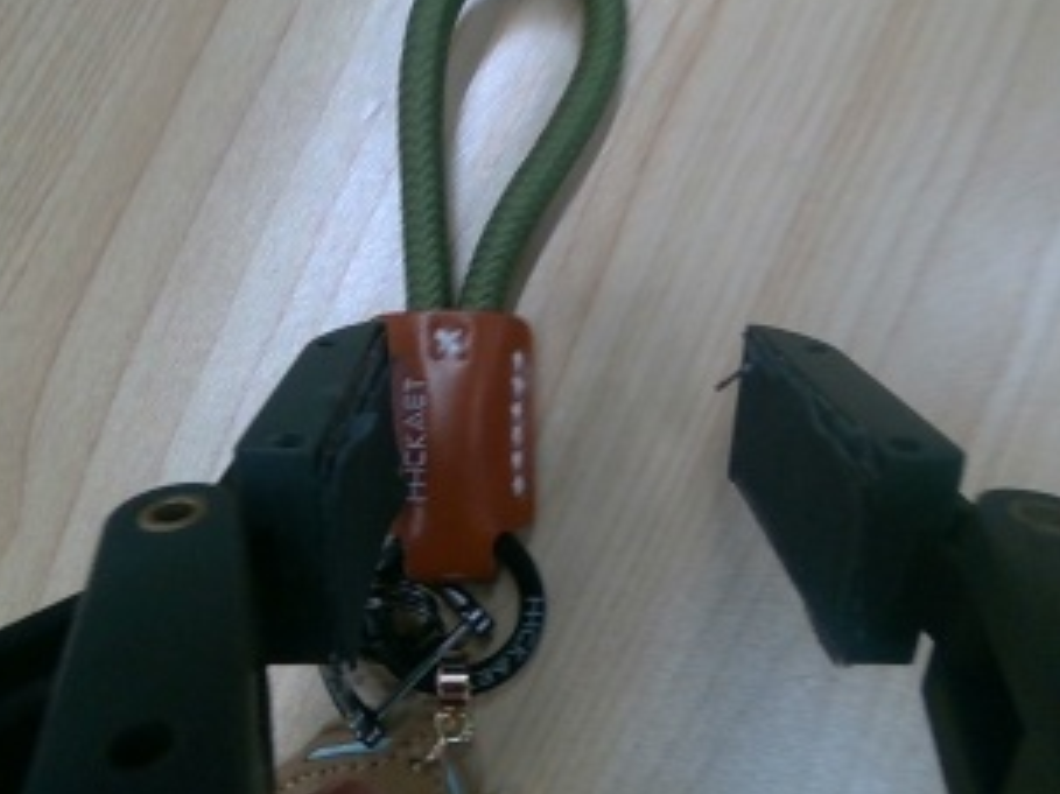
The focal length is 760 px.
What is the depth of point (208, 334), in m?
0.12
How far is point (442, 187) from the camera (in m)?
0.12
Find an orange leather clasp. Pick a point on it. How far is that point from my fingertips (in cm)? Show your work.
Where the fingertips would meet: at (585, 409), depth ≈ 11.2 cm
Orange leather clasp: at (460, 351), depth ≈ 10.9 cm
Ahead = object depth − fingertip depth = 10.9 − 11.2 = -0.3 cm
Right of the fingertips ≈ -1.8 cm
Down from the fingertips ≈ -0.8 cm
Distance = √(ahead² + right² + down²) = √((-0.3)² + (-1.8)² + (-0.8)²) = 2.0 cm
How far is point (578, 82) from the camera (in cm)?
11.7
